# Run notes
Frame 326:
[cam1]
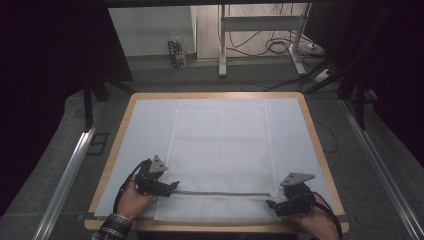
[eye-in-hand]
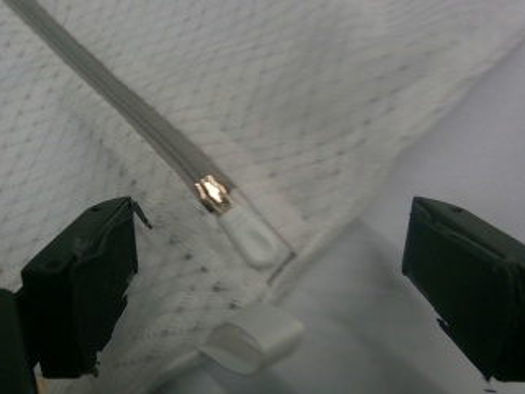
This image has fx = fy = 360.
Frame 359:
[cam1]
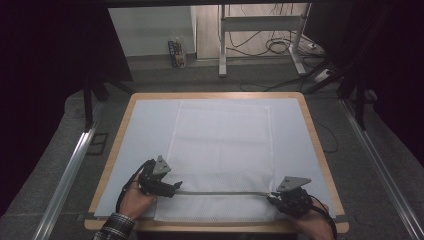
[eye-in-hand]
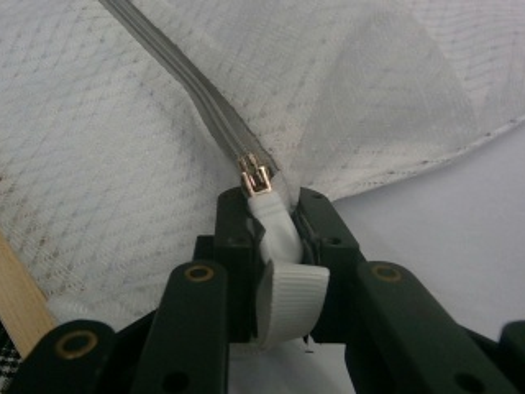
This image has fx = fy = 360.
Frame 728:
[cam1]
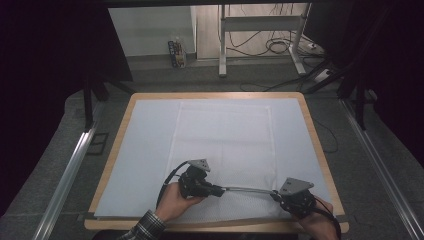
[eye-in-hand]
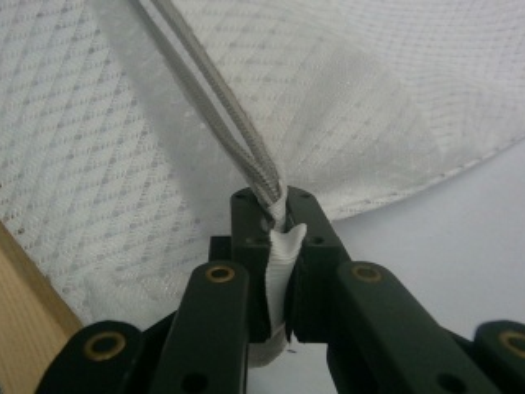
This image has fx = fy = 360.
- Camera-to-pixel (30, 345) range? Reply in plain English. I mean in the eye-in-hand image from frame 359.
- Estimated at 4.7 in.
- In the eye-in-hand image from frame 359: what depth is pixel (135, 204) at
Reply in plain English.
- Estimated at 5.3 in.
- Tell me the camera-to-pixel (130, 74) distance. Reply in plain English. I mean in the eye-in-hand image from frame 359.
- The camera is 6.3 in from pixel (130, 74).
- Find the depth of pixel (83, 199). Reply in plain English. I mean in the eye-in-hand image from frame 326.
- 4.7 in from the camera.
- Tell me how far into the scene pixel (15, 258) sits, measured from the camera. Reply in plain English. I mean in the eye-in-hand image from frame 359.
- Around 4.7 in.
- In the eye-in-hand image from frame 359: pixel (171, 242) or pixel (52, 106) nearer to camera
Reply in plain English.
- Pixel (171, 242) is closer to the camera.
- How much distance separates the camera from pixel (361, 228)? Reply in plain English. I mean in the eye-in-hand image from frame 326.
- About 4.4 in.
